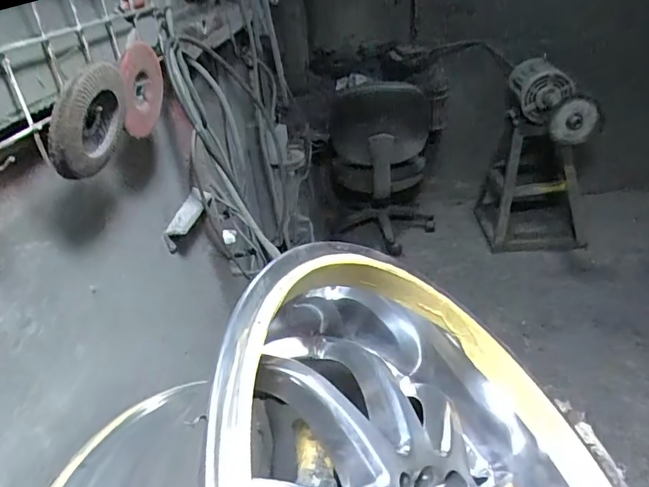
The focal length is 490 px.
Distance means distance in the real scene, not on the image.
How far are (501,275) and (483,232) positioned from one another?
0.297 m

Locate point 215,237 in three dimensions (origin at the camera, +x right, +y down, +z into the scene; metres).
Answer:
(-0.177, -0.010, 0.786)

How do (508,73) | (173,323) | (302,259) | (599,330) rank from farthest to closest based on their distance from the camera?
(508,73) → (599,330) → (173,323) → (302,259)

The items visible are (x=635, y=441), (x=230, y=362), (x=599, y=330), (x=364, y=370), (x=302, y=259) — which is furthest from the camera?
(x=599, y=330)

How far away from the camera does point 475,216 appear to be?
2.260 metres

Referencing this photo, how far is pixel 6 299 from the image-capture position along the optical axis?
40.3 cm

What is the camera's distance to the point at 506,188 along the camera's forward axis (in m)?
1.974

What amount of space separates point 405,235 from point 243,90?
46.88 inches

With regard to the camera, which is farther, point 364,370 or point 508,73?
point 508,73

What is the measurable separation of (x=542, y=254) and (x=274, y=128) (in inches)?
49.50

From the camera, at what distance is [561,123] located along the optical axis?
1562 mm

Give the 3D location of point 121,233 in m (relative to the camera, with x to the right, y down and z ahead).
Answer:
(-0.240, -0.012, 0.574)

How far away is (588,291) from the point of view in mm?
1766

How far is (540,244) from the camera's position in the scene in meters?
1.981

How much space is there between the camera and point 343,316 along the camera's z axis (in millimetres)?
488

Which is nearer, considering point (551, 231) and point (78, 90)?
point (78, 90)

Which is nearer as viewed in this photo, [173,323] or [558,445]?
[558,445]

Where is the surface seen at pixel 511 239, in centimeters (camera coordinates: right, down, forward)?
(78.1, -1.7, 202.8)

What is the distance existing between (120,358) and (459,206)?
198.2cm

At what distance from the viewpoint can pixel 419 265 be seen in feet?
6.731

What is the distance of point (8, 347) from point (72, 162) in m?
0.164

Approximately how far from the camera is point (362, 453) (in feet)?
1.148

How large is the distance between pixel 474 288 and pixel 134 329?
5.066 feet
